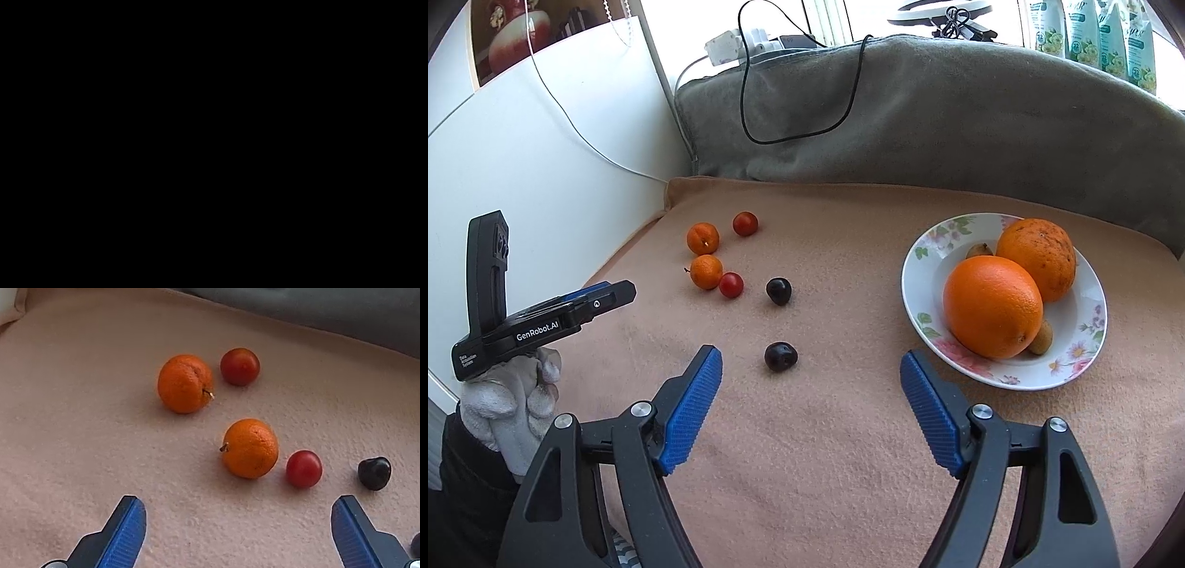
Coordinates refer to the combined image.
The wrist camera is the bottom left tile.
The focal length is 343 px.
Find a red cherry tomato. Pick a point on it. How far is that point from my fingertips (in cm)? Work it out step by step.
Where the fingertips would meet: pixel (238, 500), depth ≈ 13.1 cm
Red cherry tomato: pixel (239, 366), depth ≈ 26.5 cm
Ahead = object depth - fingertip depth = 26.5 - 13.1 = 13.4 cm
Right of the fingertips ≈ 0.1 cm
Down from the fingertips ≈ -7.0 cm
Straight-line distance = sqrt(ahead^2 + right^2 + down^2) = sqrt(13.4^2 + 0.1^2 + (-7.0)^2) = 15.1 cm
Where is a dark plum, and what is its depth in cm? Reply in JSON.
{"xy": [375, 473], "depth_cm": 22.2}
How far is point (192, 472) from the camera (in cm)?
20.4
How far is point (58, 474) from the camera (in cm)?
17.4
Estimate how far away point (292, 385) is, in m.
0.297
